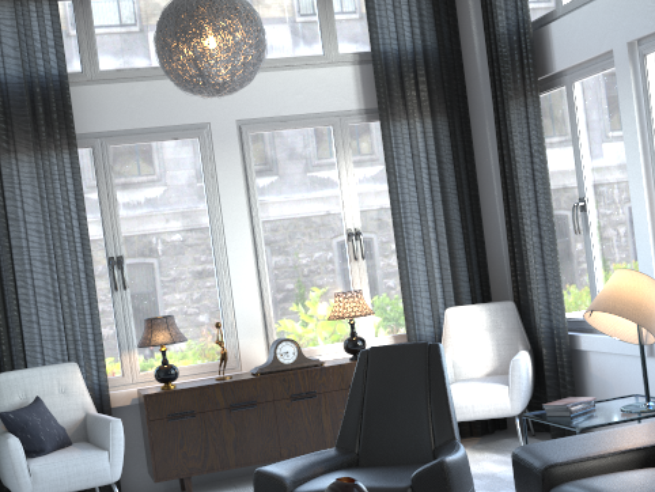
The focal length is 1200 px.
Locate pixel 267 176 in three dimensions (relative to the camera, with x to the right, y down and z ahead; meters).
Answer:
(-0.36, -0.42, 7.26)

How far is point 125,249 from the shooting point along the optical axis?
278 inches

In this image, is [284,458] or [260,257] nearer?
[284,458]

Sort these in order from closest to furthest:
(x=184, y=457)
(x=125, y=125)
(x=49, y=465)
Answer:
1. (x=49, y=465)
2. (x=184, y=457)
3. (x=125, y=125)

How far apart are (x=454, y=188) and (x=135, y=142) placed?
1.93 metres

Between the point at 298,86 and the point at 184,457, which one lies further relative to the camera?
the point at 298,86

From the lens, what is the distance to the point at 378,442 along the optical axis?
5011mm

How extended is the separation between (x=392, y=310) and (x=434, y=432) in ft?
8.33

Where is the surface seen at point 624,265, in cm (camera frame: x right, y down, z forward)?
(157, 10, 627)

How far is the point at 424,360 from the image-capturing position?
16.5 feet

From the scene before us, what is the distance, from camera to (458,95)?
7.45 m

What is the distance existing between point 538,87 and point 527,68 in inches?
5.8

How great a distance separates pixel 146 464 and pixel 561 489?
3521 mm

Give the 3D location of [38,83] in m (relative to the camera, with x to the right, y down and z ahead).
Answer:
(-1.58, -0.89, 6.82)

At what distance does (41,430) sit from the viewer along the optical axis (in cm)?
627

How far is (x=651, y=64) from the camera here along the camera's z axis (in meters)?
5.76

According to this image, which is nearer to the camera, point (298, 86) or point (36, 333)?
point (36, 333)

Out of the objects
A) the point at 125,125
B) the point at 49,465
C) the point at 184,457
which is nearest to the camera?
the point at 49,465

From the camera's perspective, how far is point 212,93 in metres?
5.64

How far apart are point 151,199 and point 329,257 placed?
1110 mm

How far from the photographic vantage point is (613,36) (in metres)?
5.98

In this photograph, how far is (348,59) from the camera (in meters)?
7.38

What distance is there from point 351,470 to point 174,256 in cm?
263
